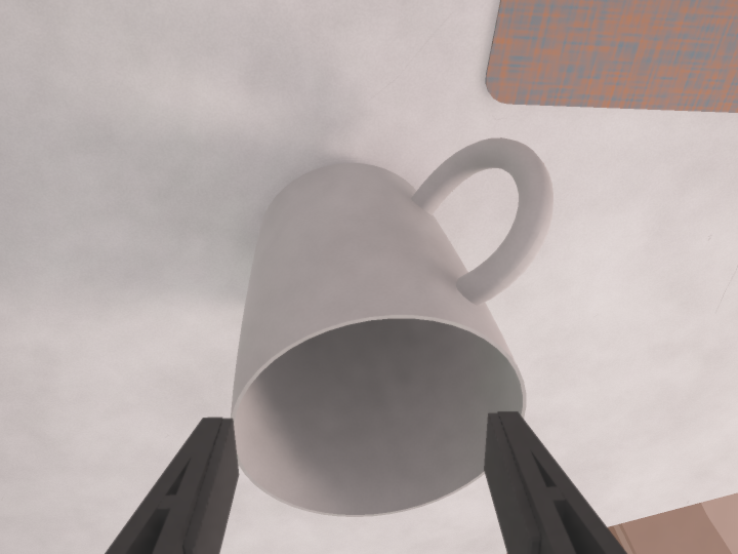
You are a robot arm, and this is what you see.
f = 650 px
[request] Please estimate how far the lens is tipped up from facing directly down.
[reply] About 37°
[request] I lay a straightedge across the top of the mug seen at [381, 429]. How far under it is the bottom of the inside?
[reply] About 9.3 centimeters
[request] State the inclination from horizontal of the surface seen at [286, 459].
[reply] About 87°
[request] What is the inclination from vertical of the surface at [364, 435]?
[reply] About 4°
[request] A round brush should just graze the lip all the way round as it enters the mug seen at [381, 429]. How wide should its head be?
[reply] About 8.6 centimeters
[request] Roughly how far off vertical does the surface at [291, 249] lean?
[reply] About 4°
